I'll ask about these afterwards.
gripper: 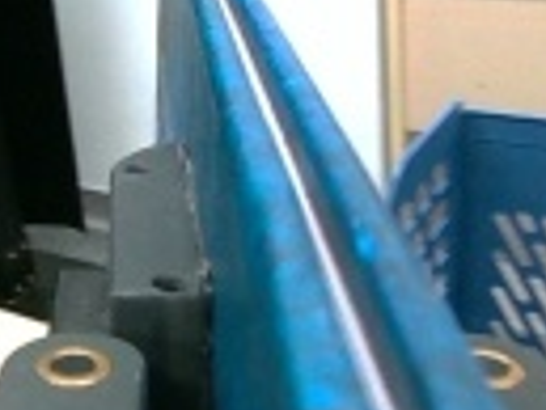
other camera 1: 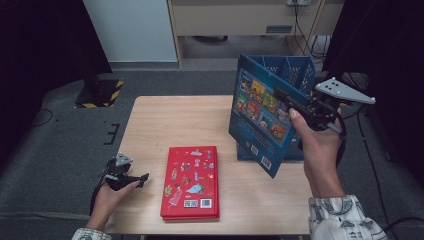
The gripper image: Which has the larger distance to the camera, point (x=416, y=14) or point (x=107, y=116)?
point (x=107, y=116)
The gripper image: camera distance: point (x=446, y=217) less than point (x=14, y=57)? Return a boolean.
true
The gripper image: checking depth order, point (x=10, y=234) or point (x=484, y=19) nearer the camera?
point (x=484, y=19)
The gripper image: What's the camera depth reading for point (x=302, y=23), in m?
1.68 meters
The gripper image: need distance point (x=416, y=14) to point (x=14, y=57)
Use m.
0.73 meters
